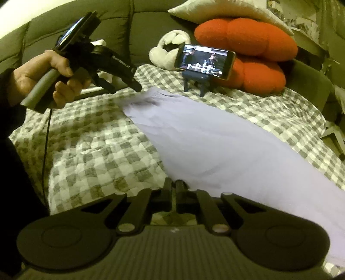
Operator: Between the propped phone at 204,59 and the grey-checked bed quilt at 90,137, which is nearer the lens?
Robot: the grey-checked bed quilt
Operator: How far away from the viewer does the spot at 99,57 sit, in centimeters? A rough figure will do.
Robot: about 20cm
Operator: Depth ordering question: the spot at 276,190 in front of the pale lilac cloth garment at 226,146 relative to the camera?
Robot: yes
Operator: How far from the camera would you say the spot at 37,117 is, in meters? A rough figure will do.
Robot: about 0.32m
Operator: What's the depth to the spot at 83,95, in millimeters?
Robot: about 419mm
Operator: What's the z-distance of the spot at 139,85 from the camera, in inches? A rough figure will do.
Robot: about 11in
